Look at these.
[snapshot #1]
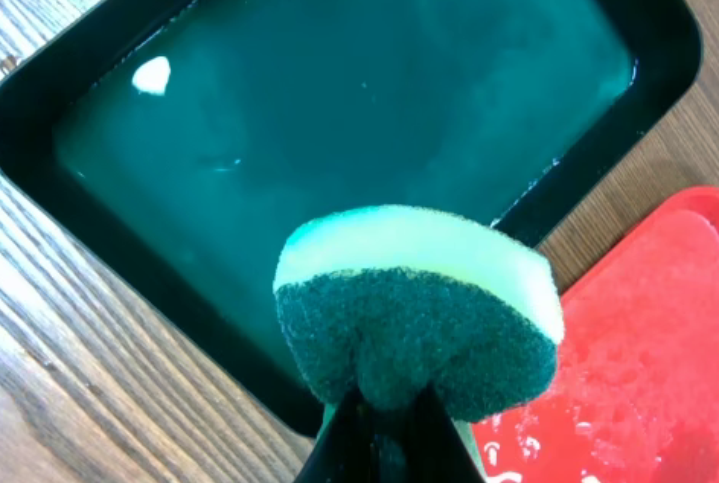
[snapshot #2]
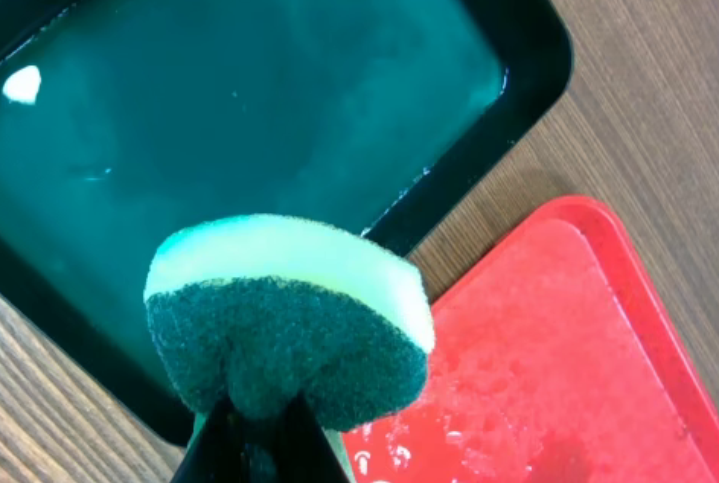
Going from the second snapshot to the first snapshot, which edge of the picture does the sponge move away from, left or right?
left
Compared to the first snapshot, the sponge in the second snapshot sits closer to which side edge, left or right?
left
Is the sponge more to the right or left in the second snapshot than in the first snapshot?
left
